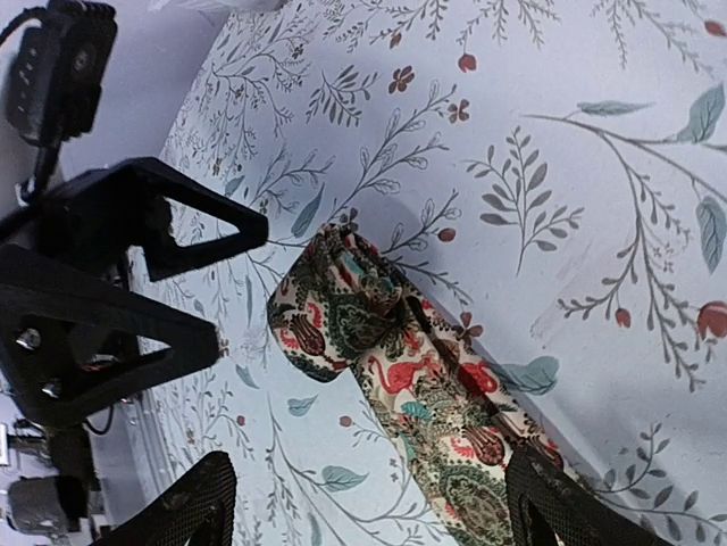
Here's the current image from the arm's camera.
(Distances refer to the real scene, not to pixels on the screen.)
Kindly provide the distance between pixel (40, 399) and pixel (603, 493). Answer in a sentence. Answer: The distance from pixel (40, 399) to pixel (603, 493) is 18.8 centimeters.
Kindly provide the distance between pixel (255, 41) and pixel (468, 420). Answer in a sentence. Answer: The distance from pixel (255, 41) to pixel (468, 420) is 38.0 centimeters.
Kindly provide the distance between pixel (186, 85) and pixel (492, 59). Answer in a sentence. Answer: The distance from pixel (186, 85) to pixel (492, 59) is 51.8 centimeters.
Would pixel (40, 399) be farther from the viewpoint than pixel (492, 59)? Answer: No
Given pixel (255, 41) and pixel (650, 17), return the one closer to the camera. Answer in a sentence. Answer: Comparing pixel (255, 41) and pixel (650, 17), the smaller distance from the camera belongs to pixel (650, 17).
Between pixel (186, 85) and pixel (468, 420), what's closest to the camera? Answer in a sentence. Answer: Between pixel (186, 85) and pixel (468, 420), the one that comes first in depth is pixel (468, 420).
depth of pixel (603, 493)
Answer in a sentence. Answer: Relative to the camera, pixel (603, 493) sits at a depth of 9.4 centimeters.
